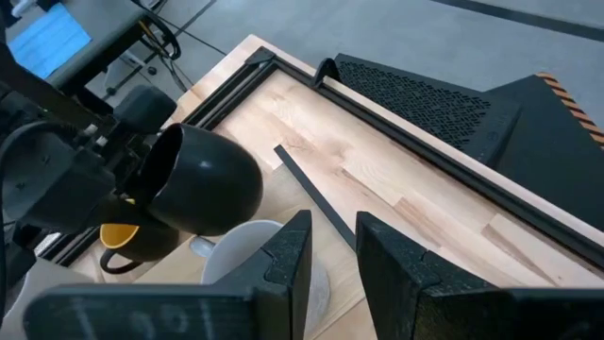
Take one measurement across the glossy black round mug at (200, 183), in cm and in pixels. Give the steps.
Real size: about 9.5 cm
Edges: (182, 229), (220, 136)
Size in the image = sqrt((220 - 182)^2 + (229 - 136)^2) = 100 px
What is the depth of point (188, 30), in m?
2.619
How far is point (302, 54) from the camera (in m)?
2.032
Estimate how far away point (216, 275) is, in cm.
27.6
